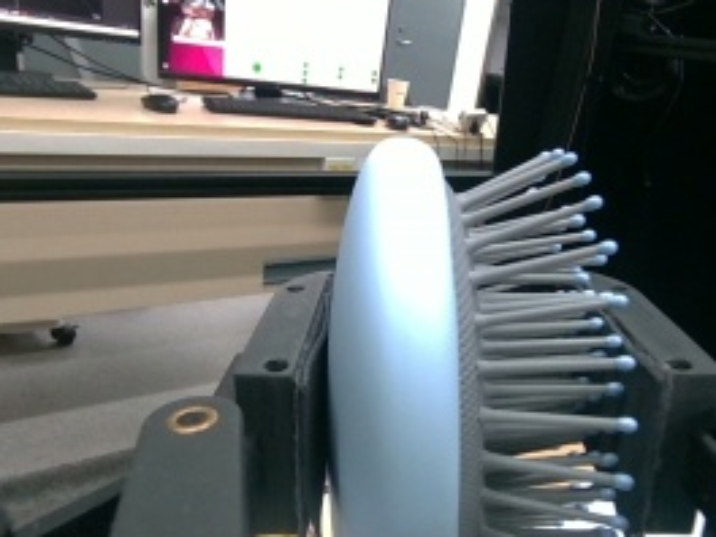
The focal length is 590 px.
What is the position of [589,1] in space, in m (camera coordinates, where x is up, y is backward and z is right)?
(0.551, -1.196, 0.479)

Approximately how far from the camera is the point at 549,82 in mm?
1283

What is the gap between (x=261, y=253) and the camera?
1.445 metres

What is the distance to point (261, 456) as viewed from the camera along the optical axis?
0.265 feet

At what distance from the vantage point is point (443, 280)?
0.081 metres

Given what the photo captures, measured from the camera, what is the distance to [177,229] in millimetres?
1323

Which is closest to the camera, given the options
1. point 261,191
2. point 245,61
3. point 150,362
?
point 261,191

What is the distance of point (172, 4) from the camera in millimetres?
1458

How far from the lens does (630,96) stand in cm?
129.1

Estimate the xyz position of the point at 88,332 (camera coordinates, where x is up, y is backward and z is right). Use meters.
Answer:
(-0.196, -1.839, -0.822)

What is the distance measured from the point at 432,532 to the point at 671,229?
1403 mm

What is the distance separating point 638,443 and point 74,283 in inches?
53.32

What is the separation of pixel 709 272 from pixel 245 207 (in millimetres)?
1028

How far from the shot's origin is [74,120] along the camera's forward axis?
1.146 m

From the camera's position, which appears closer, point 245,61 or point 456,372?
point 456,372

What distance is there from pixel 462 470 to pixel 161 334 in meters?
1.913

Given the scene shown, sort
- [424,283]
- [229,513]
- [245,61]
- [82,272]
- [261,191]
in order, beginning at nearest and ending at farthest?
[229,513], [424,283], [261,191], [82,272], [245,61]

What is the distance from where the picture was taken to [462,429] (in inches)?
2.92

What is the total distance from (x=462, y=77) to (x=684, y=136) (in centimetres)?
433.0

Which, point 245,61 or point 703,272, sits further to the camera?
point 245,61

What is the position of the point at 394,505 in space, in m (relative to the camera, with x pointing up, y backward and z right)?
(-0.030, -0.073, 0.005)

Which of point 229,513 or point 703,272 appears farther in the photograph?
point 703,272

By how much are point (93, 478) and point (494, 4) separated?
190.35 inches
